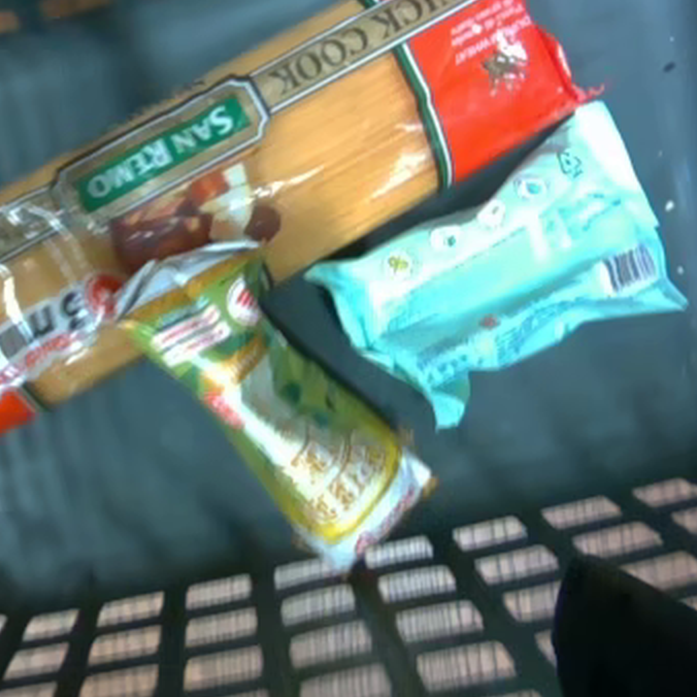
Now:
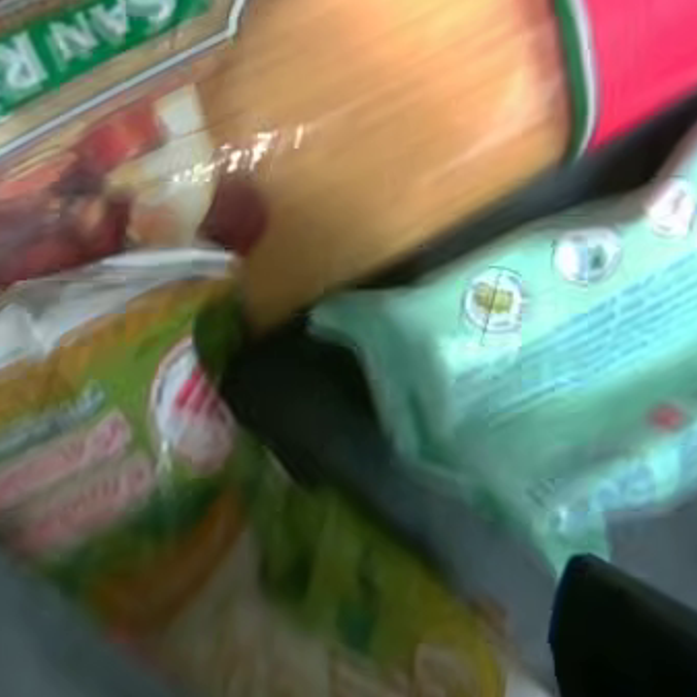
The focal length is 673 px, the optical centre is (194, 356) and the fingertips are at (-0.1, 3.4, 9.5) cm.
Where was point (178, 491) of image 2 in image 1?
[237, 336]
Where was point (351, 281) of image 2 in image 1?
[326, 255]
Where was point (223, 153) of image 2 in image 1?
[257, 193]
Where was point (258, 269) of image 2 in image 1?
[276, 250]
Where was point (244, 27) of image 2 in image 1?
[266, 132]
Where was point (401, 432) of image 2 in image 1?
[355, 335]
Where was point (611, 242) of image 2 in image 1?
[458, 232]
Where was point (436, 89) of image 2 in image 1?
[365, 157]
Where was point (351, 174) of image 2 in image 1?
[323, 200]
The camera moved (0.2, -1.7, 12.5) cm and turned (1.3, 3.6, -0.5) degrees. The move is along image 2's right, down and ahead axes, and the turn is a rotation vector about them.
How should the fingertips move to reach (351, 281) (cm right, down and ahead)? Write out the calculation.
Match in image 1: (326, 255)
Lens distortion: small
With the camera's turn undone = (326, 255) rotated by (-1.3, -3.6, 0.5) degrees = (283, 272)
Shift in x = 283 - 351 = -68 px
Pixels from centre = 283 - 194 = 89 px
Depth = (focal length * move right - pixels from centre * move ahead) / shift = (673 * 0.2 - 89 * 12.5) / (-68) = (134.6 - 1112.5) / (-68) = -977.9 / (-68) = 14.4 cm
Right of the camera = (x - centre x) * depth / focal length = (351 - 194) * 14.4 / 673 = 3.4 cm
Down from the camera = (y - centre y) * depth / focal length = (281 - 356) * 14.4 / 673 = -1.6 cm
From the fingertips = (right, down, depth) - fingertips = (3.4, -1.6, 14.4) - (-0.1, 3.4, 9.5) = (3.5, -5.0, 4.9) cm
Would closing now pinch that exact spot? no
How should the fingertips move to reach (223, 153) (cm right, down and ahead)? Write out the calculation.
Match in image 1: (257, 193)
Lens distortion: small
With the camera's turn undone = (257, 193) rotated by (-1.3, -3.6, 0.5) degrees = (216, 210)
Shift in y = 210 - 153 = 57 px
Pixels from centre = 210 - 356 = -146 px
Depth = (focal length * move down - pixels from centre * move ahead) / shift = (673 * (-1.7) - (-146) * 12.5) / 57 = (-1144.1 - (-1825)) / 57 = 680.9 / 57 = 11.9 cm
Right of the camera = (x - centre x) * depth / focal length = (223 - 194) * 11.9 / 673 = 0.5 cm
Down from the camera = (y - centre y) * depth / focal length = (153 - 356) * 11.9 / 673 = -3.6 cm
From the fingertips = (right, down, depth) - fingertips = (0.5, -3.6, 11.9) - (-0.1, 3.4, 9.5) = (0.6, -7.0, 2.4) cm
Would closing now pinch that exact spot? no
